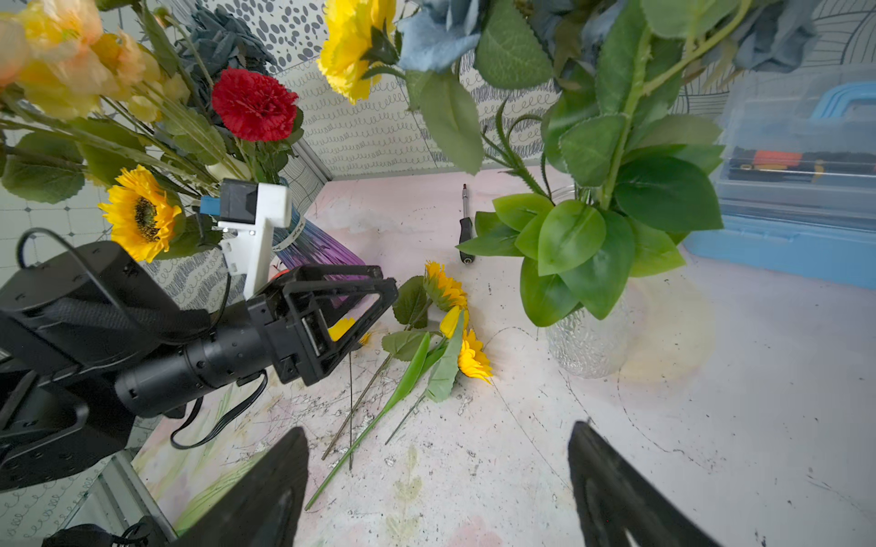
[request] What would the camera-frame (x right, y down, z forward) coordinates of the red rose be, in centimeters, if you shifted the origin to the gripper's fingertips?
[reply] -16.6, -18.9, 18.6
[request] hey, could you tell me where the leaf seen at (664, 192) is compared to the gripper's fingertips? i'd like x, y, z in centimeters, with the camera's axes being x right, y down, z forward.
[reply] 12.6, -8.9, 7.2
